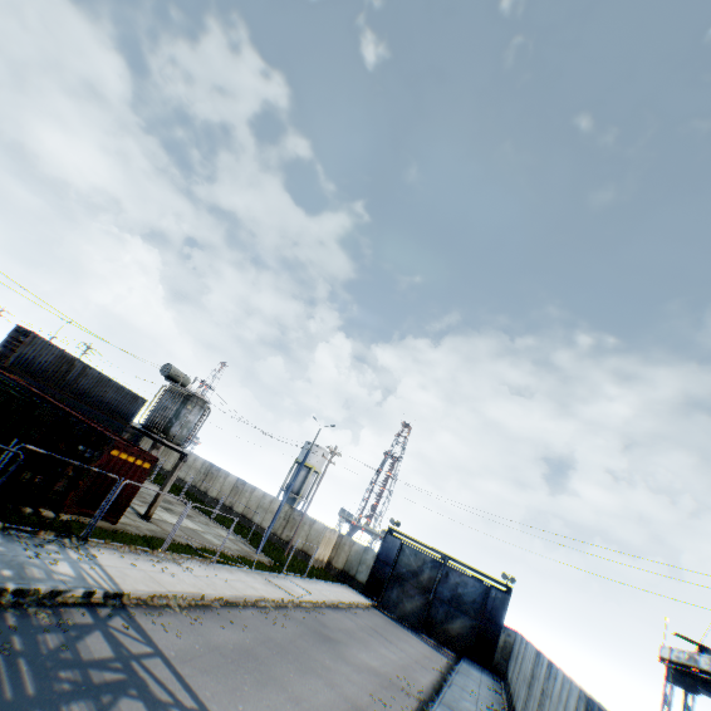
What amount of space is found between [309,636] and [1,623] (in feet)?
40.2

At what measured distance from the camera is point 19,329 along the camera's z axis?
29161 millimetres

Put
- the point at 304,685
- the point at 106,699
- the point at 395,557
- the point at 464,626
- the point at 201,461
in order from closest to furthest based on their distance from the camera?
the point at 106,699 → the point at 304,685 → the point at 464,626 → the point at 395,557 → the point at 201,461

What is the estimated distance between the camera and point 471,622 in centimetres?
3296

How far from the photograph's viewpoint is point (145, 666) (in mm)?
8355

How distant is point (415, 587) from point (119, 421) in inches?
1194

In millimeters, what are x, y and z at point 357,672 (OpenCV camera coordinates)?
(27, 11941, 15248)

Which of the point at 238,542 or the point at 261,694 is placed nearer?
the point at 261,694

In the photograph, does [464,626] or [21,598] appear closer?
[21,598]

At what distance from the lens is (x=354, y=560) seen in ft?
123

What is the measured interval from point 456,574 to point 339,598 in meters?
12.4

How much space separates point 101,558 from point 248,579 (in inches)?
347

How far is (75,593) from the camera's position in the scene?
948cm

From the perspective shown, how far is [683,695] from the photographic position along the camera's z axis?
27176mm

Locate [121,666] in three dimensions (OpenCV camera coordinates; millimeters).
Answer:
(-4713, 6255, 7924)

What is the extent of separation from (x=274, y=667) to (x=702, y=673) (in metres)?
25.5

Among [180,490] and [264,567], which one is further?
[180,490]

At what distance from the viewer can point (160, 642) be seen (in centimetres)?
963

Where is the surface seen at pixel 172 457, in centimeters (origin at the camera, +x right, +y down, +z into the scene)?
(-2076, 1171, 4467)

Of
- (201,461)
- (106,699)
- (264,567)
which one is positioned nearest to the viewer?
(106,699)

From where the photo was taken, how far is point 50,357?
29870mm

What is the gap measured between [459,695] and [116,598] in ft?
55.4

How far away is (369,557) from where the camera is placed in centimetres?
3724
